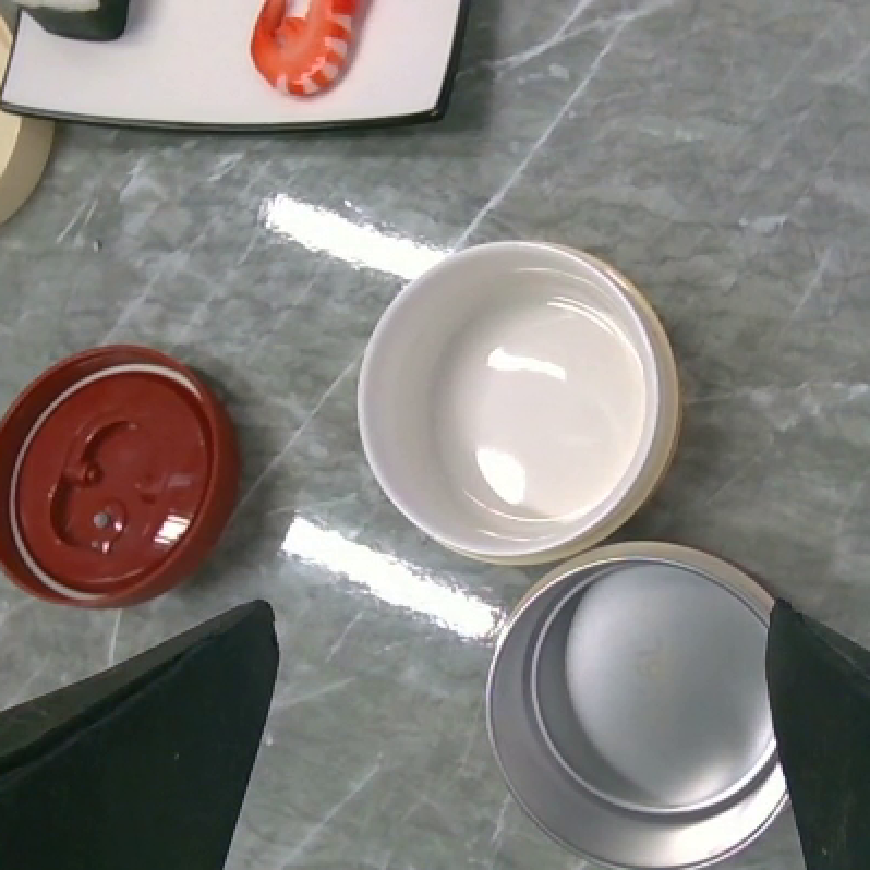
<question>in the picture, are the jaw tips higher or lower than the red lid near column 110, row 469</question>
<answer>lower</answer>
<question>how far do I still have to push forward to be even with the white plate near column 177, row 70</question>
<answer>12.0 inches</answer>
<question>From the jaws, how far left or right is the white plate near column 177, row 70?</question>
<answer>left by 6.2 inches</answer>
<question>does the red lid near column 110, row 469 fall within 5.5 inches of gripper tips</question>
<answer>no</answer>
